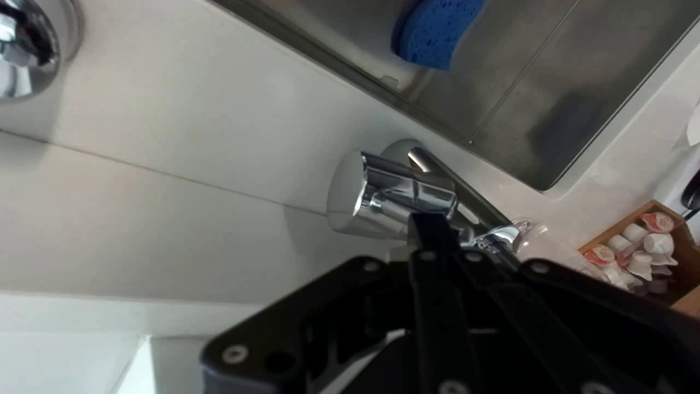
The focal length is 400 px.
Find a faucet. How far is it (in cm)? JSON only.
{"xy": [390, 185], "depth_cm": 22.1}
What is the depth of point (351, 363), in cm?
11.4
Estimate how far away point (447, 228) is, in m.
0.15
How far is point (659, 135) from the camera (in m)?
0.51
